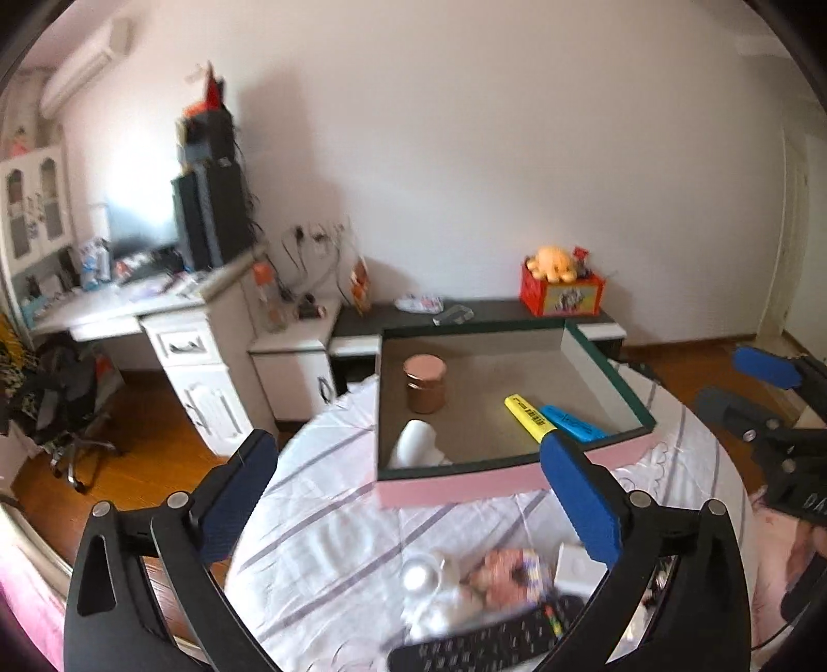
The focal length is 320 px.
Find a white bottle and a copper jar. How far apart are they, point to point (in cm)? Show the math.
White bottle: pixel (416, 443), depth ~ 25.7 cm
Copper jar: pixel (424, 384), depth ~ 33.4 cm
Difference across the image ~ 4.1 cm
Depth difference = 33.4 - 25.7 = 7.7 cm
Distance = sqrt(difference across the image**2 + depth difference**2) = sqrt(4.1**2 + 7.7**2) = 8.7 cm
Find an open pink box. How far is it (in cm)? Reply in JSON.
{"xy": [455, 483], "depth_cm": 23.9}
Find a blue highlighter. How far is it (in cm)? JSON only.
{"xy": [572, 423], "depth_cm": 30.2}
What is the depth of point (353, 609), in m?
0.170
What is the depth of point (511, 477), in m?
0.241
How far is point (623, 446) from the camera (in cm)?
23.9
